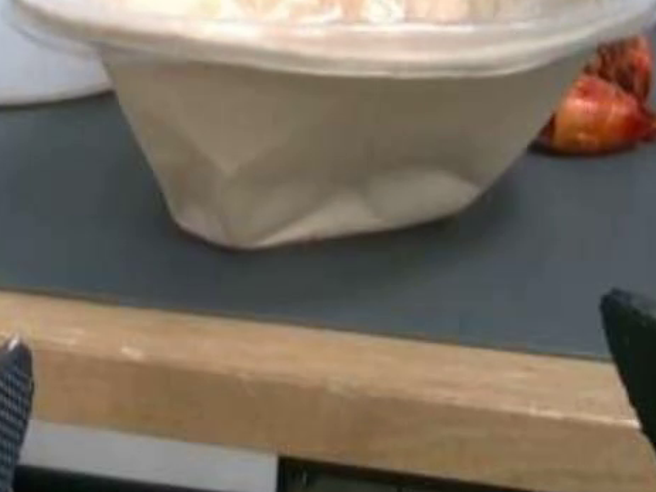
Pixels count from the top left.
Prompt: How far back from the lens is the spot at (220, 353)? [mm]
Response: about 189 mm

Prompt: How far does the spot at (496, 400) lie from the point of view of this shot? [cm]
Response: about 18.7 cm

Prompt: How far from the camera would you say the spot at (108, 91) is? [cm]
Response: about 31.3 cm

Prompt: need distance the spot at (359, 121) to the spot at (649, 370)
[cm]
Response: about 10.3 cm

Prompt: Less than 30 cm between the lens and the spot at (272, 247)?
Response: yes

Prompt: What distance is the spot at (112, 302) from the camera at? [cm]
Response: about 19.9 cm

